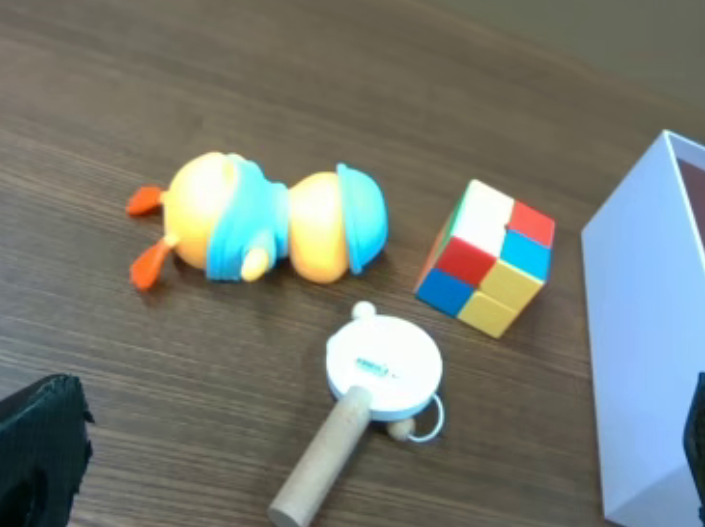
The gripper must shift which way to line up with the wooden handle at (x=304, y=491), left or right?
Left.

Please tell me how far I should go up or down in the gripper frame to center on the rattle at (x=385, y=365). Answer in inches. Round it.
5 in down.

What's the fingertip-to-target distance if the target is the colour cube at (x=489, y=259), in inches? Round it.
8 in.

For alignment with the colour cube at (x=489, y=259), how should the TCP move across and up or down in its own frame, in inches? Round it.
2 in right, then 4 in down.

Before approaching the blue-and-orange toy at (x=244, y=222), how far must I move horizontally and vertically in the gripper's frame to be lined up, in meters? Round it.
0.06 m left, then 0.06 m down.

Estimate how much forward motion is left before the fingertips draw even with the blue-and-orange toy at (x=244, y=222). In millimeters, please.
164 mm.

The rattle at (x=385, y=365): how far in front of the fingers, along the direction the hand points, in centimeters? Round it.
14 cm.

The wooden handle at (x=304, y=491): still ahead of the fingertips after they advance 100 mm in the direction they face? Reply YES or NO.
NO.

